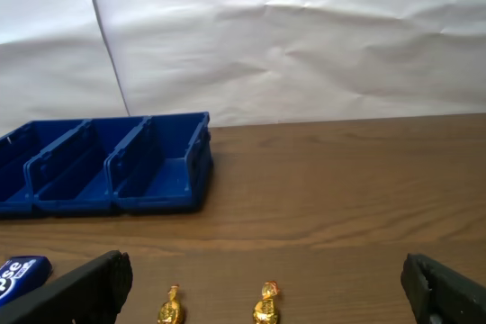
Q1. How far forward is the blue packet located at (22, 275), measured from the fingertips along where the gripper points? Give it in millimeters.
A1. Approx. 119 mm.

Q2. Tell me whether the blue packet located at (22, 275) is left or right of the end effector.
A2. Confirmed: left.

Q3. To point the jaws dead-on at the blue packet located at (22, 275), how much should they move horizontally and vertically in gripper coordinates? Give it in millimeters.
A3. It's 240 mm left and 153 mm down in the gripper's frame.

